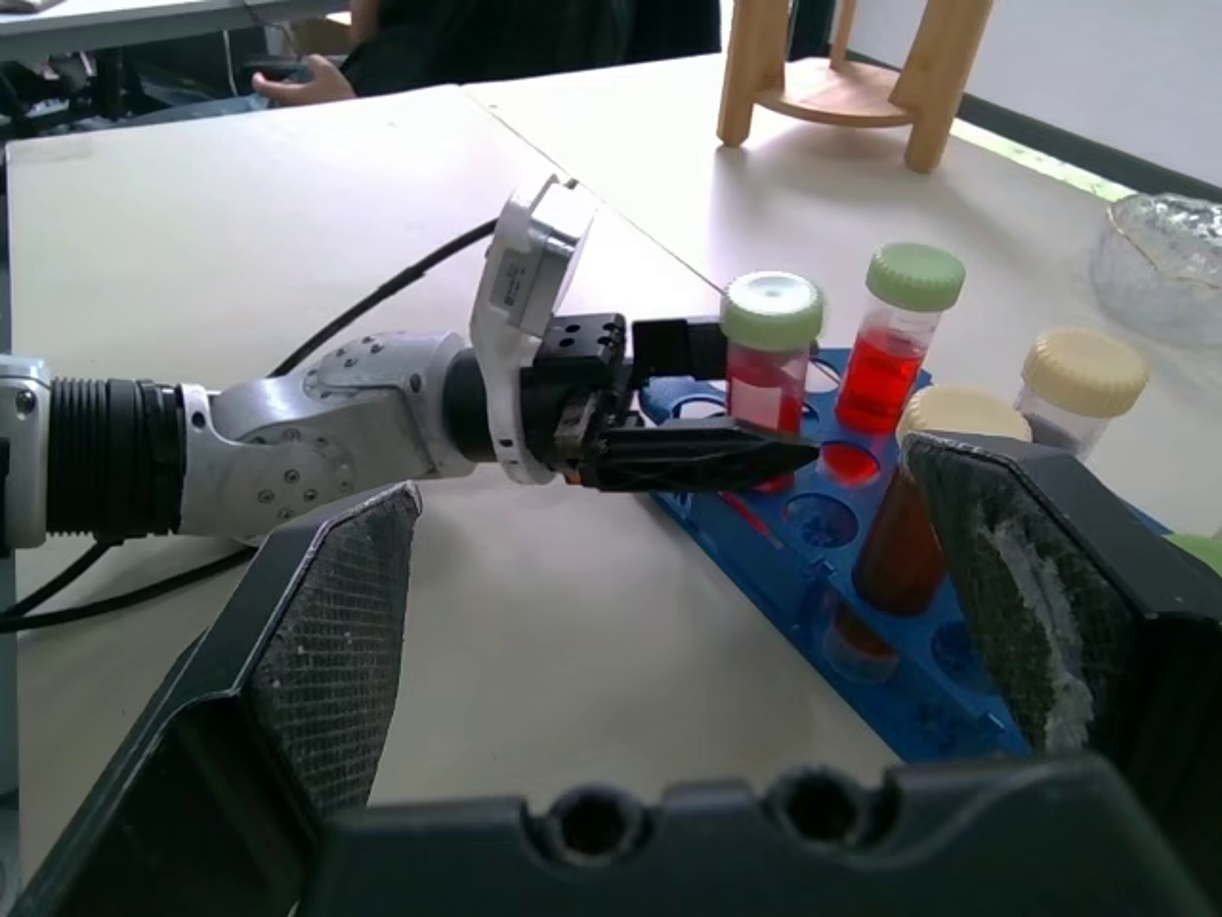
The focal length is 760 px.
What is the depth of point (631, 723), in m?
0.26
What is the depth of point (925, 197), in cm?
62.0
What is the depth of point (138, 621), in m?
0.26
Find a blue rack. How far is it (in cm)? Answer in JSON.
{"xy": [842, 629], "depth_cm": 25.4}
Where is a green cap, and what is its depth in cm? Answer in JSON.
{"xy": [913, 277], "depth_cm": 25.6}
